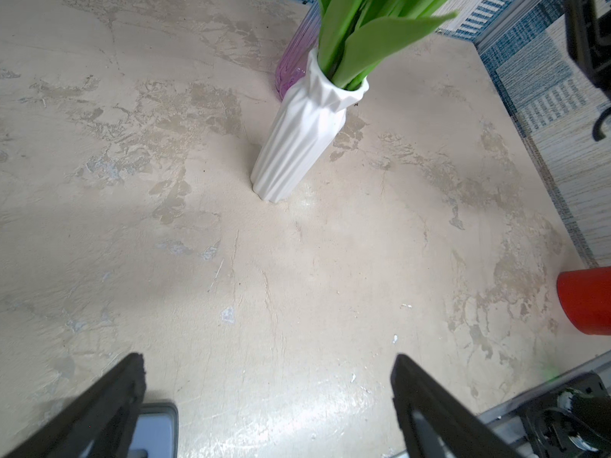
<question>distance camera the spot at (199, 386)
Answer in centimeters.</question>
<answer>25.1 centimeters.</answer>
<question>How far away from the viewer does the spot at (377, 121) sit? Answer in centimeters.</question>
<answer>48.9 centimeters or so.</answer>
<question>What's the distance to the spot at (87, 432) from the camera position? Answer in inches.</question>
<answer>Around 2.3 inches.</answer>
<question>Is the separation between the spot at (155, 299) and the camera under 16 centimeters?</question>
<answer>No.</answer>
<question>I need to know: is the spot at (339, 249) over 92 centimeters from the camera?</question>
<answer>No.</answer>
